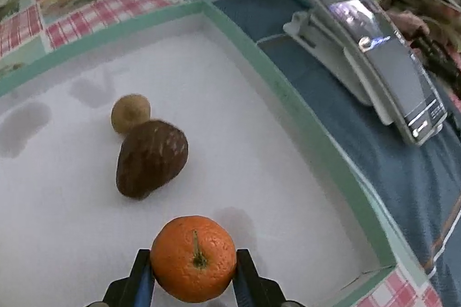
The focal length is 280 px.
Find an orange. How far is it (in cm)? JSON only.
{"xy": [192, 258], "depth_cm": 10.4}
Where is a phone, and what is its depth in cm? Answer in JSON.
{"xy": [387, 67], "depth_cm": 15.3}
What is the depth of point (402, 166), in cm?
15.5
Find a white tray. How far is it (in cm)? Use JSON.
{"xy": [55, 230], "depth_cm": 15.2}
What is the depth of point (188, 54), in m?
0.199
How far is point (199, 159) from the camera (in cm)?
16.3
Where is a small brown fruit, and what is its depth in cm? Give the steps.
Location: (133, 110)
Endpoints: (111, 123), (148, 101)
Size in pixels = sqrt((148 - 111)^2 + (123 - 101)^2) = 43 px
Physical size ≈ 2.6 cm
Depth = focal length * physical size / size in pixels = 280 * 2.6 / 43 = 16.9 cm
